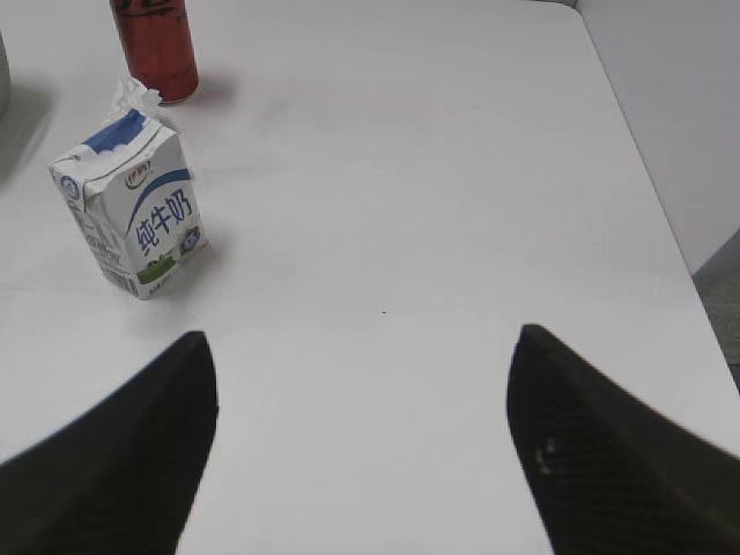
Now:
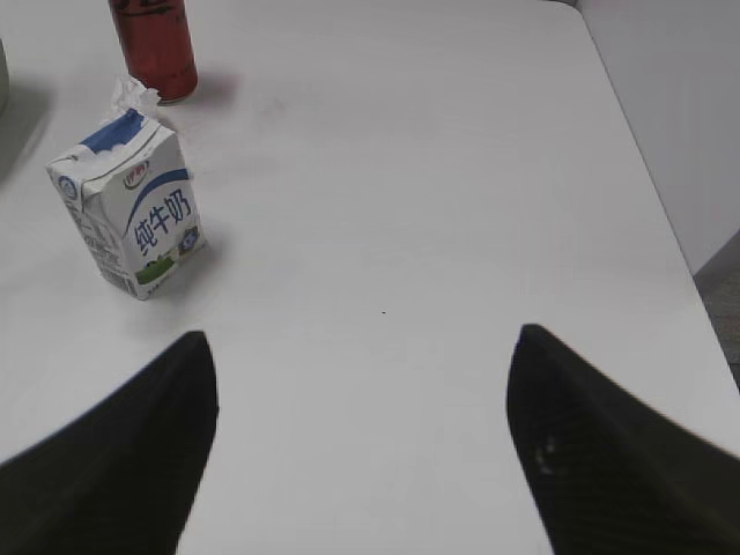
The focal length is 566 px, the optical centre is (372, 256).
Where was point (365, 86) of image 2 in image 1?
[366, 86]
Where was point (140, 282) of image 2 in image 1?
[141, 282]
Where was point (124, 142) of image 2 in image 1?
[125, 143]
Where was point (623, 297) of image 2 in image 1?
[623, 298]
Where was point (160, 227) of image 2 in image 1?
[161, 226]
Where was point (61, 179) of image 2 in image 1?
[63, 179]
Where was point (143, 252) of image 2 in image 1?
[145, 252]
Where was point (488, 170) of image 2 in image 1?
[488, 171]
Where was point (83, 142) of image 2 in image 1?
[85, 142]
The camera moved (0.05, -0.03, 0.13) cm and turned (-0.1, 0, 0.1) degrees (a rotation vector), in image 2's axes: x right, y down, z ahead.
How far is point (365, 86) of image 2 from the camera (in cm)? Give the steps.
Same point in image 1: (366, 86)
Lens distortion: small
With the camera's turn undone = (366, 86) rotated by (0.1, 0, -0.1) degrees = (366, 85)
Shift in x = 366 − 365 = 1 px, too small to triangulate
Depth by eye ≈ 57.0 cm
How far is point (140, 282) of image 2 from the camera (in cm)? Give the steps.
Same point in image 1: (141, 282)
Lens distortion: small
With the camera's turn undone = (141, 282) rotated by (0.1, 0, -0.1) degrees = (141, 281)
Shift in x = 141 − 140 = 1 px, too small to triangulate
Depth by eye ≈ 38.4 cm
